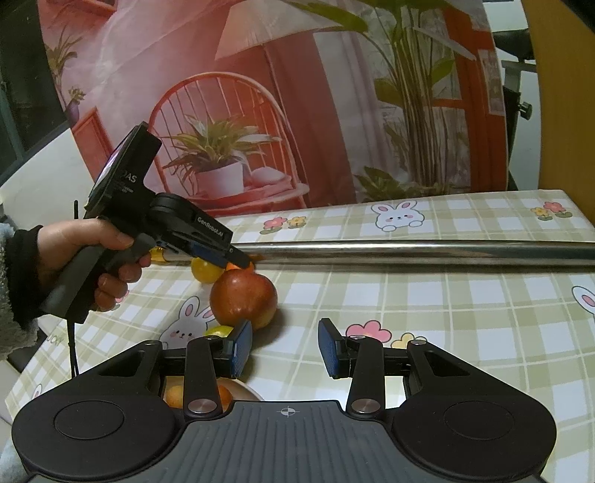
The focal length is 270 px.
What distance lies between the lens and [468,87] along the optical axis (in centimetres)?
39.6

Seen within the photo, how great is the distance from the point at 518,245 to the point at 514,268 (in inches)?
1.01

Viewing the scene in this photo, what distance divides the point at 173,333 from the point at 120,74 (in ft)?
2.375

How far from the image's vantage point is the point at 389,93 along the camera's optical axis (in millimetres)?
469

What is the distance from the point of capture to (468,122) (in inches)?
17.31

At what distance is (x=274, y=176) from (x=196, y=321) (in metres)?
0.452

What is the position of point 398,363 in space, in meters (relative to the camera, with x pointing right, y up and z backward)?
(0.038, -0.035, -0.084)

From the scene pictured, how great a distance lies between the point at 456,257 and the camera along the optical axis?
24.7 centimetres

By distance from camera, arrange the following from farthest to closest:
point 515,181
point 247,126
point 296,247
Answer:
point 515,181, point 247,126, point 296,247

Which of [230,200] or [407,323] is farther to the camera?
[230,200]

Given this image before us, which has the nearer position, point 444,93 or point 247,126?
point 444,93

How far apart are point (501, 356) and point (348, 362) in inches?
6.65

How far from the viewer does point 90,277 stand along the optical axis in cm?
20.8

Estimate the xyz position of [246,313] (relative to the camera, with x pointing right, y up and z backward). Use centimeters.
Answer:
(-3.5, -5.0, -25.1)

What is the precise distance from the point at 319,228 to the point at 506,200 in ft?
1.009

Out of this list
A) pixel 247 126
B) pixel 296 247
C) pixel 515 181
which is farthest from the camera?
pixel 515 181

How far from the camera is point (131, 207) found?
0.210 metres

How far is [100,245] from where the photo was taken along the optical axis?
203 mm

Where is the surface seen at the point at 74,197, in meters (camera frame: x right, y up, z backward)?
(-1.073, 0.318, -1.095)

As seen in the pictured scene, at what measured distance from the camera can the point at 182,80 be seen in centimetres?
54.3

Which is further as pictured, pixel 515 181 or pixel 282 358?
pixel 515 181

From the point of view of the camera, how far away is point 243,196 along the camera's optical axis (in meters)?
0.721

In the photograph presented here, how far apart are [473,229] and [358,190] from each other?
36.5 centimetres
